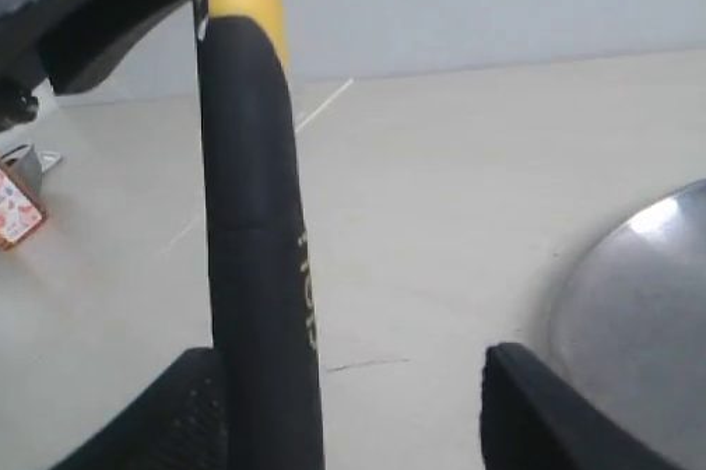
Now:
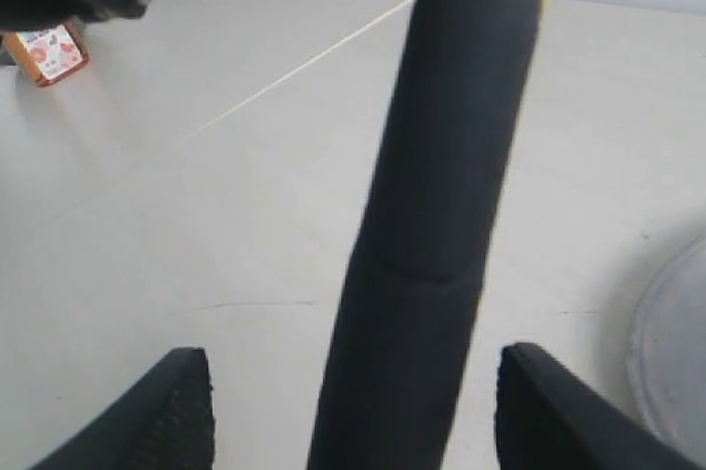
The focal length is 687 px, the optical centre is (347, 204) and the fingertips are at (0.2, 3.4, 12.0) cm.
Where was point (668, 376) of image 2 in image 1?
[589, 370]
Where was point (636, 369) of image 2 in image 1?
[560, 369]
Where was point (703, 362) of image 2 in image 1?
[616, 350]
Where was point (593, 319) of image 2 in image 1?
[521, 335]
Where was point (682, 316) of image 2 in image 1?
[592, 314]
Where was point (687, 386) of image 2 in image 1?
[604, 374]
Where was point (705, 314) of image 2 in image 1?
[610, 307]
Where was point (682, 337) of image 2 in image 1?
[595, 332]
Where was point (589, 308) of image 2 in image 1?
[516, 327]
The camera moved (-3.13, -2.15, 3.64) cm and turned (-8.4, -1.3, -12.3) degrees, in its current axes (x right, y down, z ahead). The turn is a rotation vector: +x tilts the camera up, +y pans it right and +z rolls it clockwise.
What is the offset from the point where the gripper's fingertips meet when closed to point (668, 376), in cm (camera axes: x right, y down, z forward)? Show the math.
Same point in image 1: (589, 370)
Lens distortion: small
With the camera's turn undone = (589, 370) rotated by (8.4, 1.3, 12.3) degrees = (570, 316)
Disparity in x = 570 - 668 = -98 px
Pixels from centre = 570 - 347 = 223 px
Depth = (focal length * move right - pixels from centre * move ahead) / disparity = (687 * (-3.13) - 223 * 3.64) / (-98) = (-2150.31 - 811.72) / (-98) = -2962.03 / (-98) = 30.2 cm
Right of the camera = (x - centre x) * depth / focal length = (668 - 347) * 30.2 / 687 = 14.1 cm
Down from the camera = (y - centre y) * depth / focal length = (376 - 204) * 30.2 / 687 = 7.6 cm
Offset = (right, down, depth) - fingertips = (14.1, 7.6, 30.2) - (0.2, 3.4, 12.0) = (13.9, 4.2, 18.2) cm
Is that point where the fingertips would close? no
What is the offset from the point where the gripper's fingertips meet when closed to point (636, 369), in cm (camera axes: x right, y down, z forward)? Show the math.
Same point in image 1: (560, 369)
Lens distortion: small
With the camera's turn undone = (560, 369) rotated by (8.4, 1.3, 12.3) degrees = (542, 309)
Disparity in x = 542 - 636 = -94 px
Pixels from centre = 542 - 347 = 195 px
Depth = (focal length * move right - pixels from centre * move ahead) / disparity = (687 * (-3.13) - 195 * 3.64) / (-94) = (-2150.31 - 709.8) / (-94) = -2860.11 / (-94) = 30.4 cm
Right of the camera = (x - centre x) * depth / focal length = (636 - 347) * 30.4 / 687 = 12.8 cm
Down from the camera = (y - centre y) * depth / focal length = (369 - 204) * 30.4 / 687 = 7.3 cm
Offset = (right, down, depth) - fingertips = (12.8, 7.3, 30.4) - (0.2, 3.4, 12.0) = (12.6, 3.9, 18.4) cm
Is that point where the fingertips would close? no
